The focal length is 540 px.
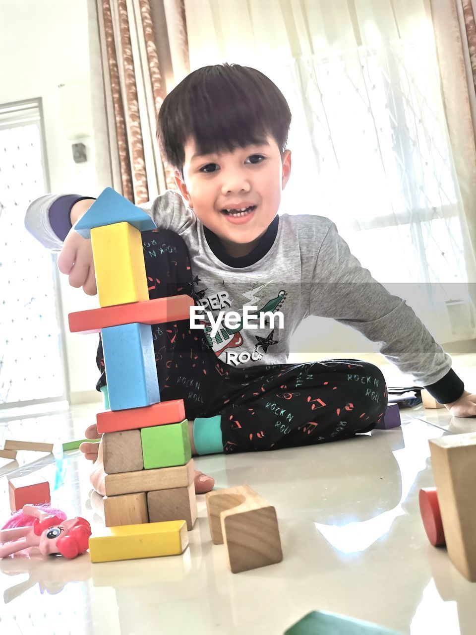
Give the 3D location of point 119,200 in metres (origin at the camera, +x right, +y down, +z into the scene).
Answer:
(-0.12, -0.12, 0.53)

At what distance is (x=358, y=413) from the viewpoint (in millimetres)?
904

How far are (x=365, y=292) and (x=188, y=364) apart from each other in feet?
1.20

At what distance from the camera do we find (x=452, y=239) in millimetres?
2684

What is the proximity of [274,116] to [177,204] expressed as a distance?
270mm

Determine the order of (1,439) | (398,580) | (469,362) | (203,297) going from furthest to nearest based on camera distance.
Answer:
(469,362) > (1,439) > (203,297) > (398,580)

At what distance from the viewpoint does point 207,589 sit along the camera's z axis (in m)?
0.38

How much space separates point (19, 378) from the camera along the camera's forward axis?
3.15 m

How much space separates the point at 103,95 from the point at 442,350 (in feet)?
7.73

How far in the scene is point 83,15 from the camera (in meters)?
2.94

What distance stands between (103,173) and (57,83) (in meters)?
0.72

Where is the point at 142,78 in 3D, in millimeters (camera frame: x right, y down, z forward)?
(-476, -1193, 2684)

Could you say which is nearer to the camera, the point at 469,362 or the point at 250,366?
the point at 250,366

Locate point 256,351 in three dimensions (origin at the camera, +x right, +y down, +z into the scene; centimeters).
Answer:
(4, 7, 106)

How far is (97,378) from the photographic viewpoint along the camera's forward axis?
9.39 ft

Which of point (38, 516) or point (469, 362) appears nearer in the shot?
point (38, 516)

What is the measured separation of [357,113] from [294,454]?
7.56 ft

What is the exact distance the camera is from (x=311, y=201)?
107 inches

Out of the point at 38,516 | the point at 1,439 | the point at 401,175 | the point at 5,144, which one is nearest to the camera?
the point at 38,516

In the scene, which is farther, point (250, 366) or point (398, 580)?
point (250, 366)

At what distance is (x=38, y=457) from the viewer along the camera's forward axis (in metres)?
1.17

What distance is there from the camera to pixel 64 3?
115 inches

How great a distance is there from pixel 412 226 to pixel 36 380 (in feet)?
7.35
